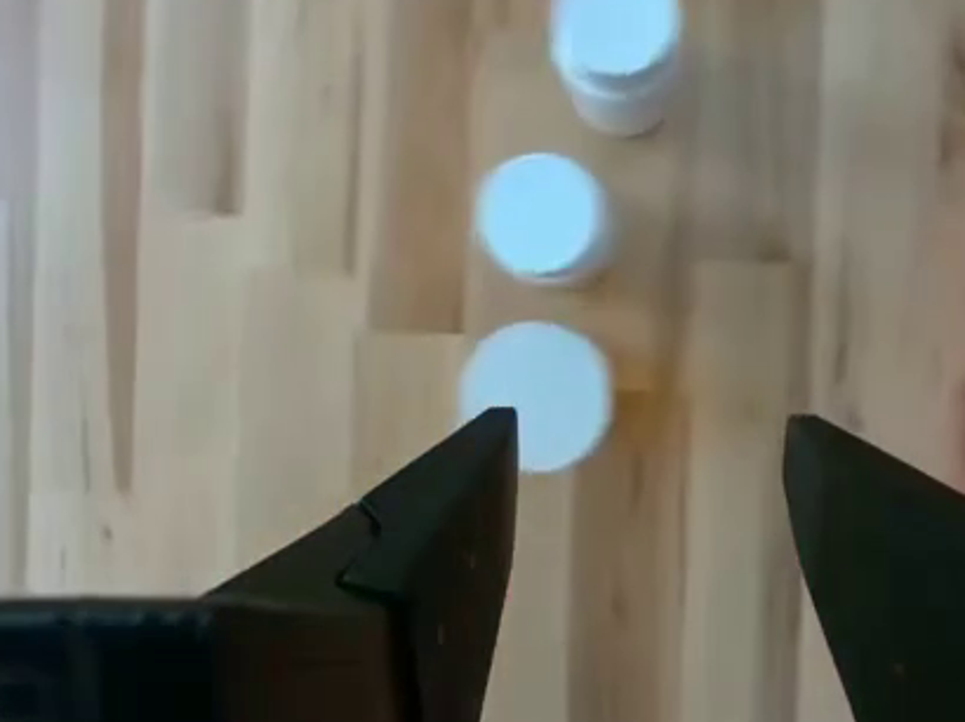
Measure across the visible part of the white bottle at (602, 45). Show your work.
Physical size ≈ 3.7 cm
Edge pixels: (551, 45), (679, 45)
Size in the image = 679 - 551 = 128 px
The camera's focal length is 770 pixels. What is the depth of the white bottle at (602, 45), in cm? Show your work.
Distance = focal length · physical size / size in the image = 770 · 3.7 / 128 = 22.3 cm
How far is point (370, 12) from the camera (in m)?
0.30
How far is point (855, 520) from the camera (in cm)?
8.4
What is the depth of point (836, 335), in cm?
28.5
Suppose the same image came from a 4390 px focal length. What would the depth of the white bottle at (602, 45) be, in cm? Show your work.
Distance = focal length · physical size / size in the image = 4390 · 3.7 / 128 = 126.9 cm
